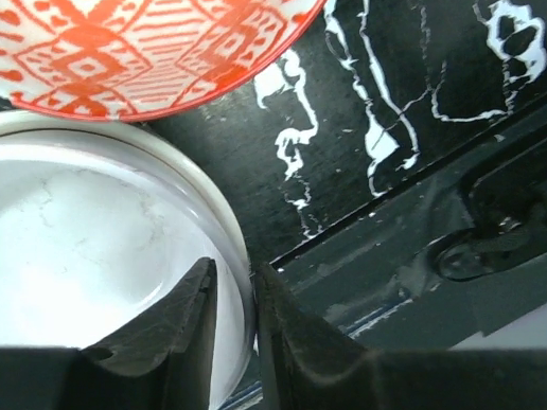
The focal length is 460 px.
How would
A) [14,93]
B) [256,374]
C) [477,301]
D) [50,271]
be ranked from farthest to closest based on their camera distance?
[477,301], [256,374], [50,271], [14,93]

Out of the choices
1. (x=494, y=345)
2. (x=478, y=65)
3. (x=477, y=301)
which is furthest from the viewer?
(x=494, y=345)

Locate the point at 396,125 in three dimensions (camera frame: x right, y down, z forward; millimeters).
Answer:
(56, -36, 216)

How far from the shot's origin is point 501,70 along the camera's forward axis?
0.219 meters

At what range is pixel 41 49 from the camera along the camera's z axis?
0.119m

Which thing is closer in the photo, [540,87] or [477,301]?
[540,87]

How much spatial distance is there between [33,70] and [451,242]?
8.68 inches

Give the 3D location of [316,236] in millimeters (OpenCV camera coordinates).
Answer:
(21, 16, 231)

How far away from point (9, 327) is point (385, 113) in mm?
178

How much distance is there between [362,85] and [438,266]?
0.114 m

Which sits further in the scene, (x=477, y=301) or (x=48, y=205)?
(x=477, y=301)

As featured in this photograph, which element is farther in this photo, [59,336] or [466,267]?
[466,267]

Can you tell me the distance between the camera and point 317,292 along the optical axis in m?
0.247

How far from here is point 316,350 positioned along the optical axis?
7.9cm

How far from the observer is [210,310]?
0.120 m

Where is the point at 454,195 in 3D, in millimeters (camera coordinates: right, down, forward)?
(93, -5, 244)

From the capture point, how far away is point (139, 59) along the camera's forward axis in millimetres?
128

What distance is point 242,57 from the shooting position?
109mm

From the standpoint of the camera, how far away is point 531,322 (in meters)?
0.299

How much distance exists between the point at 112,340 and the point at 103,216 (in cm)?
8.6

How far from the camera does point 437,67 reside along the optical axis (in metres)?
0.210

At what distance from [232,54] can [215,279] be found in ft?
0.203

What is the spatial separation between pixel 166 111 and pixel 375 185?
5.59 inches
